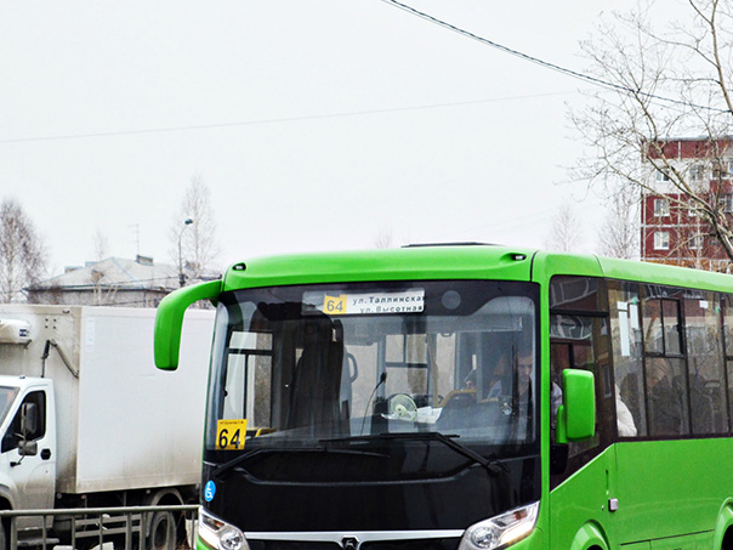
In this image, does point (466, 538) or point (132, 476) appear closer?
point (466, 538)

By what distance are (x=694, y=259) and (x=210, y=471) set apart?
5076cm

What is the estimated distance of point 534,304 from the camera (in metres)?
11.6

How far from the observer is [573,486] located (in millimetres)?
11639

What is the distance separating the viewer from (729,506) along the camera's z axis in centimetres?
1479

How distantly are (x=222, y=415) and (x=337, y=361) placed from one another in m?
0.86

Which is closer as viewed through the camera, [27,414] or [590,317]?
[590,317]

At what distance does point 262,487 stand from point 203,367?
16062 millimetres

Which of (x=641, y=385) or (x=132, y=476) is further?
(x=132, y=476)

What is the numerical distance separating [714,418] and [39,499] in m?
11.3

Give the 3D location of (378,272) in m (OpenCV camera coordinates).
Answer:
(0.07, -0.02, 11.81)

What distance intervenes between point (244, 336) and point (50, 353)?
12.8m

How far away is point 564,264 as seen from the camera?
11995 millimetres

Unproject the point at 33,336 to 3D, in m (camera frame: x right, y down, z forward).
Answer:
(-4.32, 0.80, 24.35)

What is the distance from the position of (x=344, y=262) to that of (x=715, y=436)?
4.04m

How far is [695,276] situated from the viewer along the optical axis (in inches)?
570

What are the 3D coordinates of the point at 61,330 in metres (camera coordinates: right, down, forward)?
(-3.98, 0.73, 24.41)

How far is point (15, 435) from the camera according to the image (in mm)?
23133

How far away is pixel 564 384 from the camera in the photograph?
36.9 feet

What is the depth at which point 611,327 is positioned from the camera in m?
12.6

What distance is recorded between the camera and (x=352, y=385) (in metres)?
11.6
